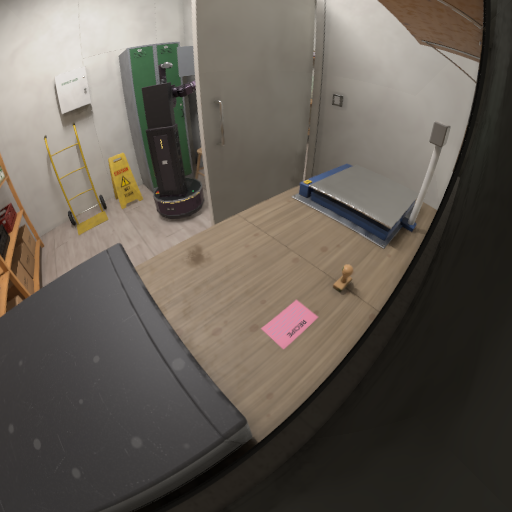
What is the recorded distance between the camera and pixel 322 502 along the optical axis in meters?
0.225

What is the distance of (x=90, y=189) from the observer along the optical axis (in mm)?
2191

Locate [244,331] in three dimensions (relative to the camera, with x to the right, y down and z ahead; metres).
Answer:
(-0.027, 0.180, 0.546)

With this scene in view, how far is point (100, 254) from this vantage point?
304mm

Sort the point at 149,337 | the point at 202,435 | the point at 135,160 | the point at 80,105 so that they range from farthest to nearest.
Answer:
1. the point at 135,160
2. the point at 80,105
3. the point at 149,337
4. the point at 202,435

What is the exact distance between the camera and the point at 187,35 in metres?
1.960

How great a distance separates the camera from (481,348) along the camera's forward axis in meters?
0.196

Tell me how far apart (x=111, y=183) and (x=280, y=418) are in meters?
3.202

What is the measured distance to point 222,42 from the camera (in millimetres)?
827

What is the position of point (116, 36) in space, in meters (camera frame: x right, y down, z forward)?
(-1.584, -2.492, 1.509)

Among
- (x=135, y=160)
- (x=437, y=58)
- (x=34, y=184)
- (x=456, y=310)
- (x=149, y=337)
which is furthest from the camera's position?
(x=135, y=160)

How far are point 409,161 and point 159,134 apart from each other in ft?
6.257

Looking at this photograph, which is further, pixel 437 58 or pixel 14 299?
pixel 14 299

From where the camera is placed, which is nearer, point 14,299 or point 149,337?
point 149,337

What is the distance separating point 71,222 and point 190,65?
7.282ft

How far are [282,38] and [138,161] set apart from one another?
2.352 metres

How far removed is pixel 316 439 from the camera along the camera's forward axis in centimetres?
78.6

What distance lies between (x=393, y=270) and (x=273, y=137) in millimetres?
1190

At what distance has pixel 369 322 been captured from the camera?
55.2 centimetres

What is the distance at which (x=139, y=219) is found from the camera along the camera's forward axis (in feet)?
7.546

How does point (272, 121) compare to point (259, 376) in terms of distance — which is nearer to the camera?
point (259, 376)

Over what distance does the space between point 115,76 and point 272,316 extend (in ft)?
10.049

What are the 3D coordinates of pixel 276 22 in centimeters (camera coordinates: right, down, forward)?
(12.1, -137.4, 90.6)
